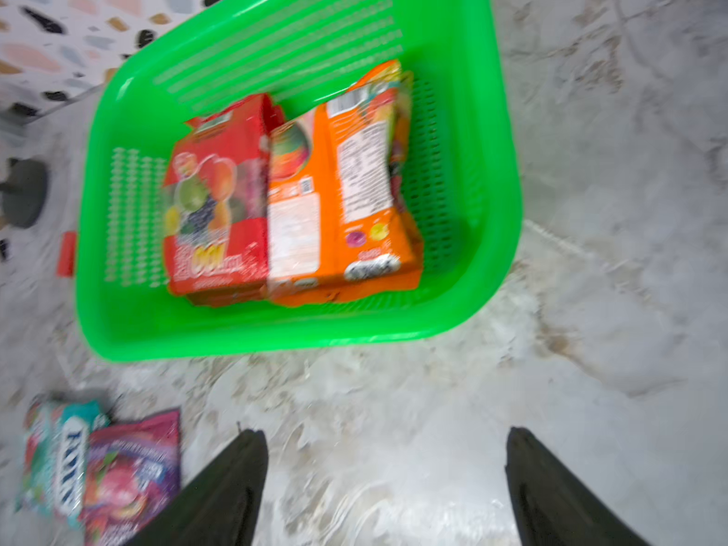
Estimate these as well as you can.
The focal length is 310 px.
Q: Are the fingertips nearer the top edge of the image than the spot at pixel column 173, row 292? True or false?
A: false
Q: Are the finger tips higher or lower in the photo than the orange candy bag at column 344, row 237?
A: lower
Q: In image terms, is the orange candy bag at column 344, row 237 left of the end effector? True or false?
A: true
